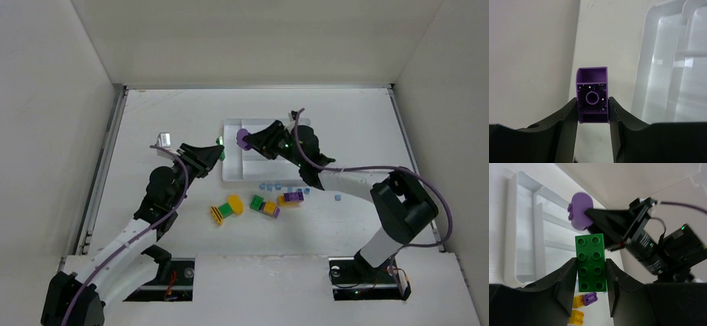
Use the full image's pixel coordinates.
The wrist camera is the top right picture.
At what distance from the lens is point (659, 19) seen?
26.2 centimetres

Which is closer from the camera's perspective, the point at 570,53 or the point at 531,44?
the point at 531,44

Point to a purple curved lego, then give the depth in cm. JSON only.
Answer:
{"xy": [592, 98], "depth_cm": 13.7}

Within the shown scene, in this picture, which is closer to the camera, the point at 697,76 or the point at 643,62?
the point at 697,76

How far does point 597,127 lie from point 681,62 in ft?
1.007

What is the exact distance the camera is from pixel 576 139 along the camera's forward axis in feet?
1.802

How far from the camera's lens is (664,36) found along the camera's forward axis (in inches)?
10.14

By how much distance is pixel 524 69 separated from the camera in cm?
56.8

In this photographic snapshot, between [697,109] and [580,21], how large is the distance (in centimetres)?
53.6

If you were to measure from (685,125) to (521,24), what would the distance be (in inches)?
25.63

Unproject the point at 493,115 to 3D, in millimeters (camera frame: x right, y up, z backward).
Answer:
(-419, -131, -531)

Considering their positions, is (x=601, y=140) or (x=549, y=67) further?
(x=549, y=67)

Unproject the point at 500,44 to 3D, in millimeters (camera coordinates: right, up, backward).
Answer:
(-374, 145, -508)

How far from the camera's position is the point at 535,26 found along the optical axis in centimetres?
56.7

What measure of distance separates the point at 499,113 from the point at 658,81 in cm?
60.4

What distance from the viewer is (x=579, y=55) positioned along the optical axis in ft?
1.866

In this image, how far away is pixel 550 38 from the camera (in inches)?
24.00

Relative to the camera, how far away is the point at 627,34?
0.344m
